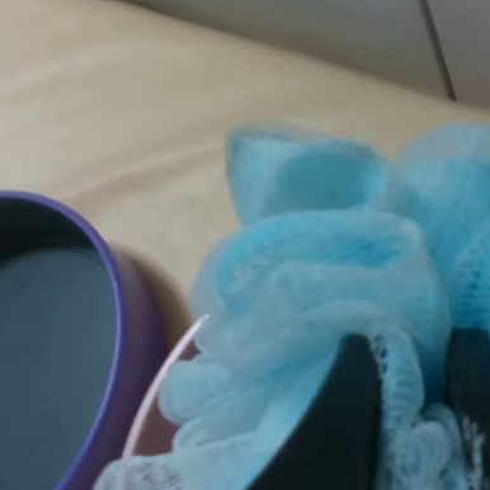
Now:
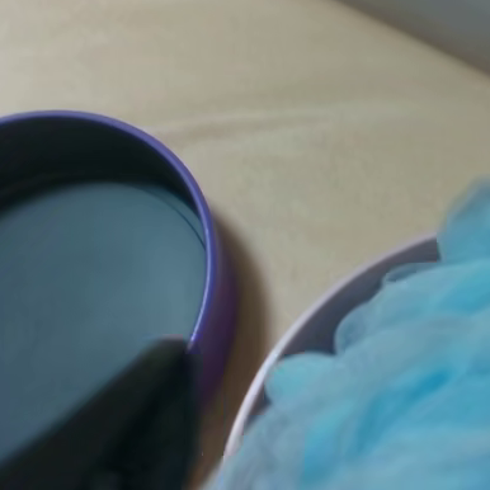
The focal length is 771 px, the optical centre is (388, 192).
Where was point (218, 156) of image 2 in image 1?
[138, 205]
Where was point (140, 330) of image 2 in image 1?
[82, 384]
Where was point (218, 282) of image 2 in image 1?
[134, 327]
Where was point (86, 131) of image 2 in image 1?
[4, 206]
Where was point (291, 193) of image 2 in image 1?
[207, 228]
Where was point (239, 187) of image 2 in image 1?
[159, 231]
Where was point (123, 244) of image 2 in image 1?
[59, 305]
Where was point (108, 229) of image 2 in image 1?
[43, 293]
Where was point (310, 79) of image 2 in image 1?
[214, 115]
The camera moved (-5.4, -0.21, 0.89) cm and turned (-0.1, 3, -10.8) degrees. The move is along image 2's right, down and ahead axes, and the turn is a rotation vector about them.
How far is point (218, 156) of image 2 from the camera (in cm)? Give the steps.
Same point in image 1: (138, 205)
Lens distortion: small
With the camera's turn undone = (138, 205) rotated by (0.1, -3, 10.8) degrees = (95, 152)
Parallax in x = 95 − 218 = -123 px
Pixels from centre = 95 − 388 = -293 px
Depth = (focal length × move right − pixels from centre × move ahead) ÷ parallax = (771 × (-5.4) − (-293) × 0.89) ÷ (-123) = (-4163.4 − (-260.77)) ÷ (-123) = -3902.63 ÷ (-123) = 31.7 cm
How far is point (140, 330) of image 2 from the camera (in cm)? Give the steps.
Same point in image 1: (82, 384)
Lens distortion: small
With the camera's turn undone = (82, 384) rotated by (0.1, -3, 10.8) degrees = (3, 321)
Parallax in x = 3 − 140 = -137 px
Pixels from centre = 3 − 388 = -385 px
Depth = (focal length × move right − pixels from centre × move ahead) ÷ parallax = (771 × (-5.4) − (-385) × 0.89) ÷ (-137) = (-4163.4 − (-342.65)) ÷ (-137) = -3820.75 ÷ (-137) = 27.9 cm
